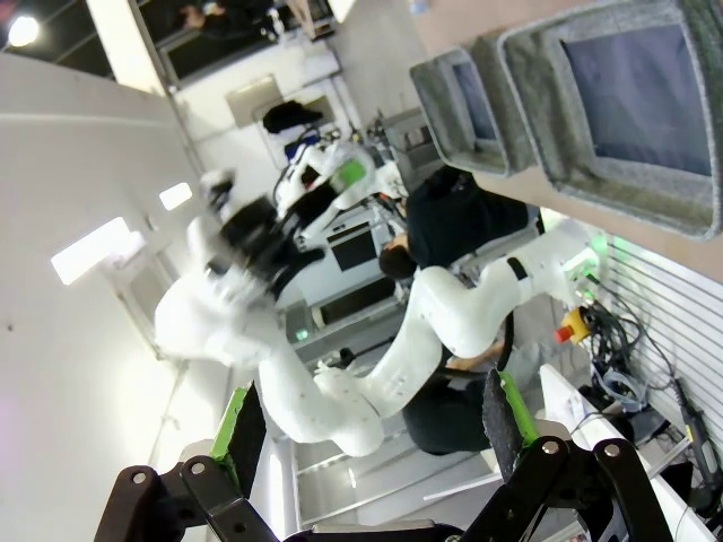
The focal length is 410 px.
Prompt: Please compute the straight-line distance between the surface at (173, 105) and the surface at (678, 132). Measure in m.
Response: approximately 6.382 metres

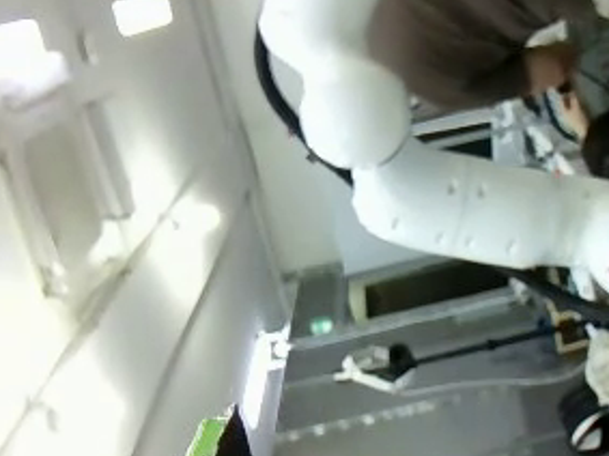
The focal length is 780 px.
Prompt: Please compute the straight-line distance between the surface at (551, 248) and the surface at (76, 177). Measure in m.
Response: approximately 2.776 metres

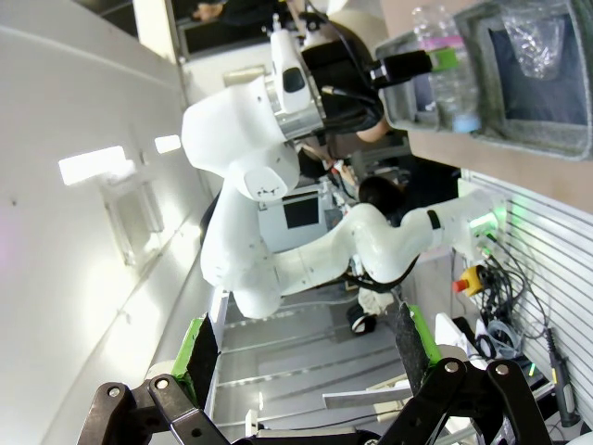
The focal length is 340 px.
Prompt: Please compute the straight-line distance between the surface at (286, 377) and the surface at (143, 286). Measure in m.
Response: approximately 2.076 metres

